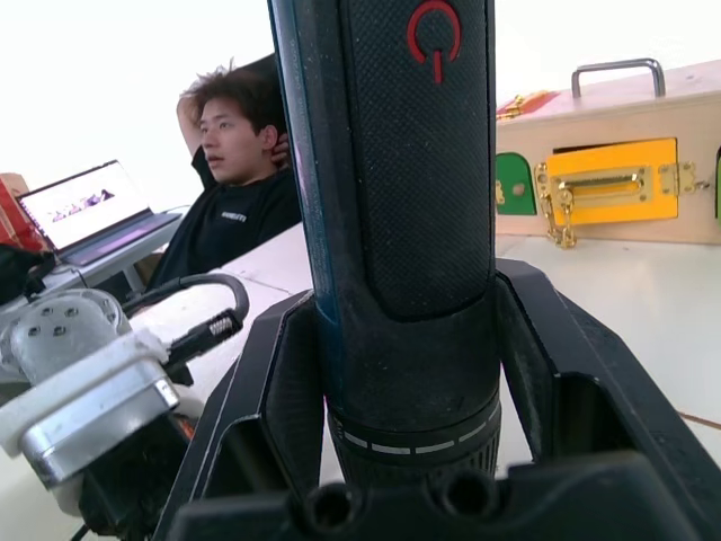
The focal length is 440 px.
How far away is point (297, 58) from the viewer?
2.48 inches

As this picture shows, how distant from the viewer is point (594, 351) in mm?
62

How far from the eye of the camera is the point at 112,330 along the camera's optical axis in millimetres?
204

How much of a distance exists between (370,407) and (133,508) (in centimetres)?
12.3

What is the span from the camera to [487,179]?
72mm

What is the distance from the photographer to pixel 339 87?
62 mm

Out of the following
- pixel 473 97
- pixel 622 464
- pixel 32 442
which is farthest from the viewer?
pixel 32 442

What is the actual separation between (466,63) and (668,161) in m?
0.358

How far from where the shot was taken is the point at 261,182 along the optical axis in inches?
37.24

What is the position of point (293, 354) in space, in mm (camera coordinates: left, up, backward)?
(11, -15, -76)

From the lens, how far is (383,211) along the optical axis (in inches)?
2.68

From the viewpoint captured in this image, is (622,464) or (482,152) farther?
(482,152)

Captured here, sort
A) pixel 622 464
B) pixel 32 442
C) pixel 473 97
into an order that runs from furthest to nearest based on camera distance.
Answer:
pixel 32 442
pixel 473 97
pixel 622 464

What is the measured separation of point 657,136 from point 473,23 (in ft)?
1.163

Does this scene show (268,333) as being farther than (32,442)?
No

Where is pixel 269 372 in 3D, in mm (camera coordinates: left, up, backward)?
(14, -16, -68)

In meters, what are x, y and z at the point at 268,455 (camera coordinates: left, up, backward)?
(0.013, -0.027, -0.063)

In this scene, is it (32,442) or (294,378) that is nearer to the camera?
(294,378)

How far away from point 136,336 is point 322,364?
0.097 meters

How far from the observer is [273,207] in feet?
3.028

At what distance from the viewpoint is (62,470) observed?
0.424 ft

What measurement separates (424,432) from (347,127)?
0.057m
